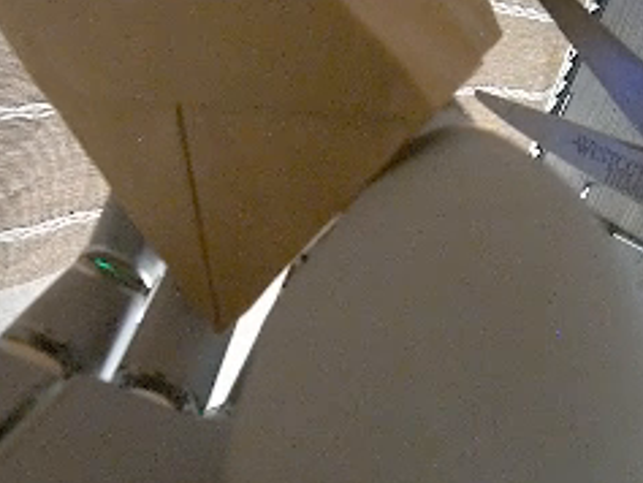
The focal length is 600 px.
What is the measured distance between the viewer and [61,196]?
592 mm

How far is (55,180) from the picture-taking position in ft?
1.909

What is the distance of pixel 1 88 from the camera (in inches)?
20.46

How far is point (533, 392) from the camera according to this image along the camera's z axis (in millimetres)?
54
